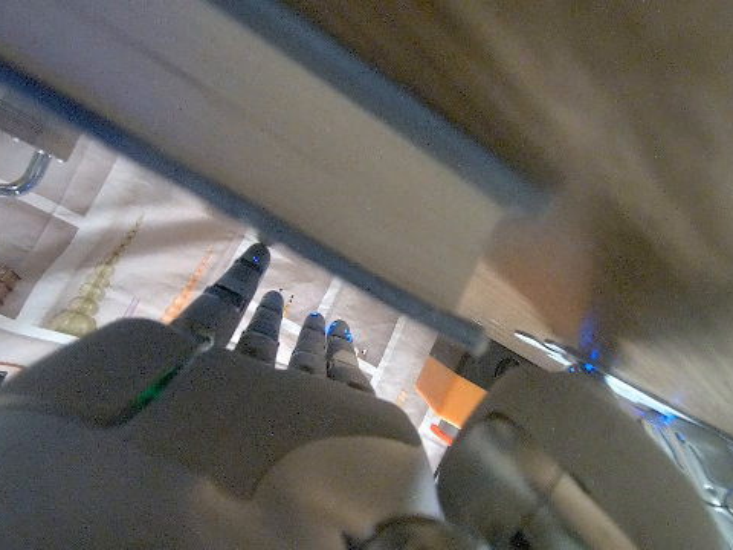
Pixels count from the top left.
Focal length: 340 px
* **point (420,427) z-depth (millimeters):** 767
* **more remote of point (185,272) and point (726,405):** point (185,272)
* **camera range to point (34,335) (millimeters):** 485
